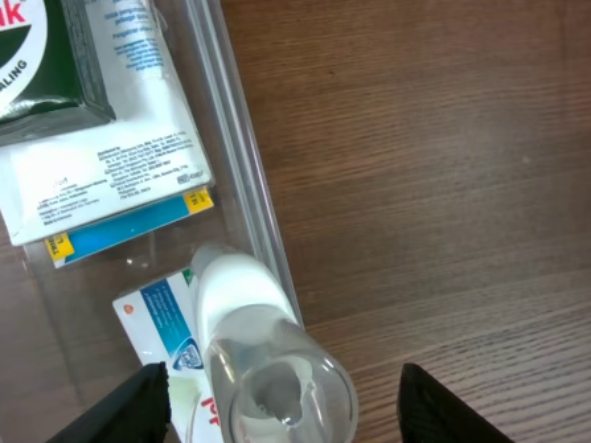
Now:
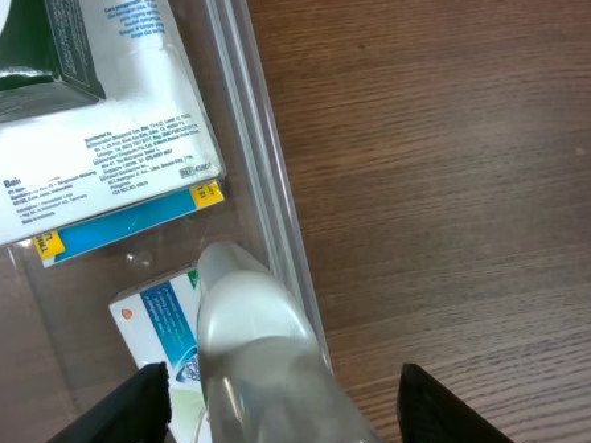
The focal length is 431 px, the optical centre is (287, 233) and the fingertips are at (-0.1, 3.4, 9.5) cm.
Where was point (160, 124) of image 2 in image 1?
[160, 140]
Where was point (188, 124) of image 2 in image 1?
[183, 140]
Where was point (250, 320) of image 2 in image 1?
[239, 292]
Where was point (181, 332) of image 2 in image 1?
[177, 325]
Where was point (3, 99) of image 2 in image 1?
[35, 121]
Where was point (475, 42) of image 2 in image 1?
[430, 68]
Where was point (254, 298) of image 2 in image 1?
[241, 274]
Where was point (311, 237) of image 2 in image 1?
[291, 240]
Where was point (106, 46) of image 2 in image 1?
[116, 78]
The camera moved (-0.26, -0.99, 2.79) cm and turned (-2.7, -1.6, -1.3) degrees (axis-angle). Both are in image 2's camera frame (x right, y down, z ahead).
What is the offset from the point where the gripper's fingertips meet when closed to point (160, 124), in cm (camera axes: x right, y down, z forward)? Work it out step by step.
In image 1: (160, 140)
Lens distortion: small
Without the rotation = (160, 140) rotated by (2.7, 1.6, 1.3) degrees = (174, 117)
Parallax in x = 174 - 160 = 14 px
Pixels from centre = 174 - 287 = -113 px
Depth = (focal length · move right - pixels from centre · move ahead) / parallax = (431 · (-0.26) - (-113) · 2.79) / 14 = (-112.06 - (-315.27)) / 14 = 203.21 / 14 = 14.5 cm
Right of the camera = (x - centre x) · depth / focal length = (160 - 287) · 14.5 / 431 = -4.3 cm
Down from the camera = (y - centre y) · depth / focal length = (124 - 233) · 14.5 / 431 = -3.7 cm
Offset = (right, down, depth) - fingertips = (-4.3, -3.7, 14.5) - (-0.1, 3.4, 9.5) = (-4.2, -7.1, 5.0) cm
Between the fingers? no
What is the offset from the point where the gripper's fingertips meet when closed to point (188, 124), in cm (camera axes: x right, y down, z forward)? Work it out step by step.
In image 1: (183, 140)
Lens distortion: small
Without the rotation = (183, 140) rotated by (2.7, 1.6, 1.3) degrees = (197, 117)
Parallax in x = 197 - 188 = 9 px, too small to triangulate
Depth by eye ≈ 13.8 cm
Right of the camera = (x - centre x) · depth / focal length = (188 - 287) · 13.8 / 431 = -3.2 cm
Down from the camera = (y - centre y) · depth / focal length = (124 - 233) · 13.8 / 431 = -3.5 cm
Offset = (right, down, depth) - fingertips = (-3.2, -3.5, 13.8) - (-0.1, 3.4, 9.5) = (-3.1, -6.9, 4.3) cm
Between the fingers? no
